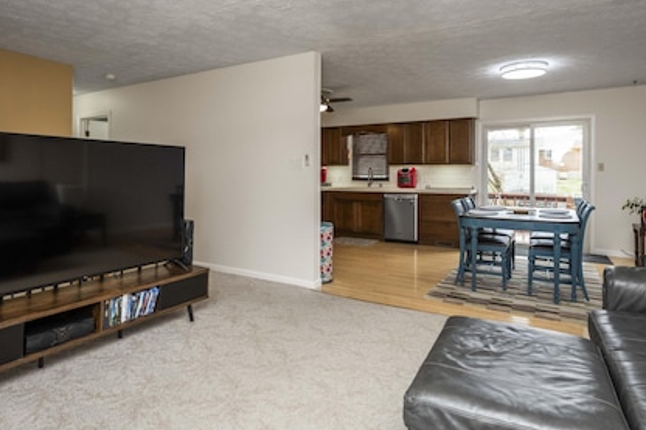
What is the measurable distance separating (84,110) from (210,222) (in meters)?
3.23

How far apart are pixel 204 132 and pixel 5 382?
310 cm

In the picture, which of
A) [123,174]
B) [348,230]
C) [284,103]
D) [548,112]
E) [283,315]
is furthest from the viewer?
[348,230]

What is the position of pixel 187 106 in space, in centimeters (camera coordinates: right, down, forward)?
(-172, -139, 480)

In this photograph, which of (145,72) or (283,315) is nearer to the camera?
(283,315)

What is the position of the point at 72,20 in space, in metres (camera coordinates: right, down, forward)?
(-2.05, -1.59, 3.01)

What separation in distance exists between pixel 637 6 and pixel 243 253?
4.19 meters

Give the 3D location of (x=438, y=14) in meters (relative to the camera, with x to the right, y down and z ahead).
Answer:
(0.90, -1.57, 2.91)

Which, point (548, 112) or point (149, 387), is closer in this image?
point (149, 387)

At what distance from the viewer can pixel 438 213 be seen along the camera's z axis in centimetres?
646

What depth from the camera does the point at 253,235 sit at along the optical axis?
14.7ft

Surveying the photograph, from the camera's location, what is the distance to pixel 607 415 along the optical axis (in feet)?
4.14

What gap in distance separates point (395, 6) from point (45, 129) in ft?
12.8

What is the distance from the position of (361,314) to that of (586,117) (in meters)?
4.84

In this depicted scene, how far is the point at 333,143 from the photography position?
7659 mm

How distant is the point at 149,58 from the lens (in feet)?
13.2

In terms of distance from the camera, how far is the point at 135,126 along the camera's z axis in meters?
5.32

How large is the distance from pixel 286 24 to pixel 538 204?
17.0 feet

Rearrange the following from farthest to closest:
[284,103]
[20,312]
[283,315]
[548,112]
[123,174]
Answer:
[548,112], [284,103], [283,315], [123,174], [20,312]

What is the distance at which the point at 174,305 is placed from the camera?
304 centimetres

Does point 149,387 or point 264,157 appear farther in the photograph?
point 264,157

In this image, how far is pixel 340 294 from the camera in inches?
156

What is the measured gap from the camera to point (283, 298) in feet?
12.4
